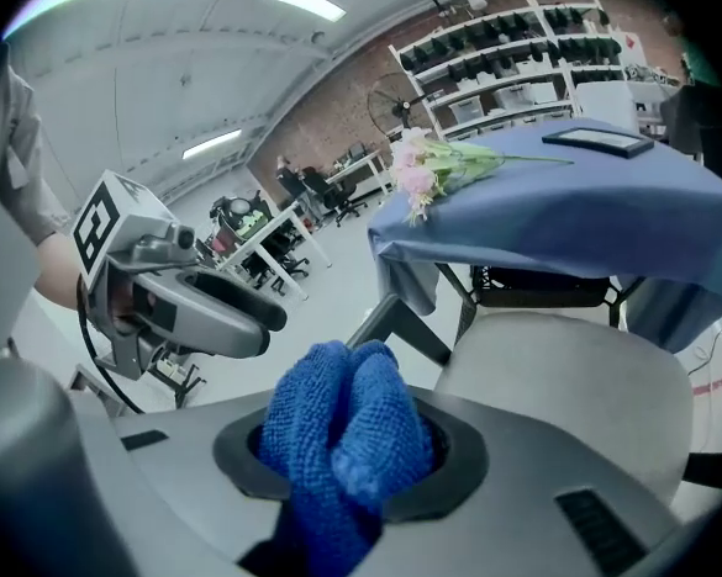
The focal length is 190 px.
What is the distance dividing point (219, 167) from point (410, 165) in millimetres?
5661

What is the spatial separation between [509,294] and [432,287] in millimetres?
212

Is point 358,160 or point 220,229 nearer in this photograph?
point 220,229

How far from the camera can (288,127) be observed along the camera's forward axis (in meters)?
3.23

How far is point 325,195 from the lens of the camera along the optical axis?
322.2cm

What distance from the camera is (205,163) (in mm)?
2948

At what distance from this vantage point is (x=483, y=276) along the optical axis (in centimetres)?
50.2

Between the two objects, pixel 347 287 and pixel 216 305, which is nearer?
pixel 216 305

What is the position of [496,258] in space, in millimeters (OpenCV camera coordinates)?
(177, -40, 213)

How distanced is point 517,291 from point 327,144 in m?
4.34

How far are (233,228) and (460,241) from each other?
1729 mm

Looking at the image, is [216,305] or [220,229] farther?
[220,229]

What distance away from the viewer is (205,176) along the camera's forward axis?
3309mm

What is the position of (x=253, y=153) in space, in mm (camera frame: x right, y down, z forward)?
(-2821, -3622, 3920)

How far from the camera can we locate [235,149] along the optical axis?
3.38m

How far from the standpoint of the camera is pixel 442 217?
0.23 meters

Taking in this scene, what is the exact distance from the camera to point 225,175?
3.87m

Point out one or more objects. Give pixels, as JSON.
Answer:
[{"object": "bunched blue cloth", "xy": [346, 433]}, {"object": "seat", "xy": [575, 379]}]
